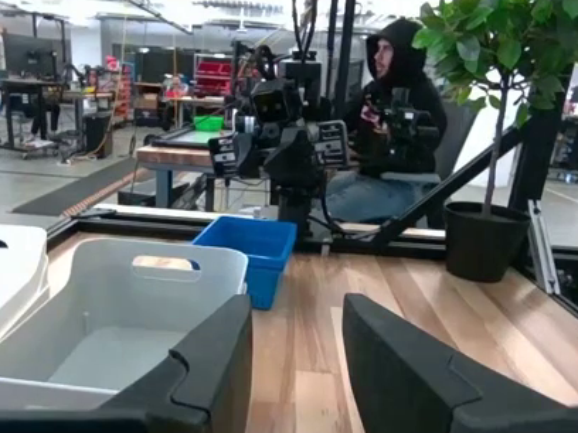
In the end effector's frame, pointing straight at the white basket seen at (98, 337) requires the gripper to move down.
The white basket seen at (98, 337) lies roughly 403 millimeters from the fingertips.
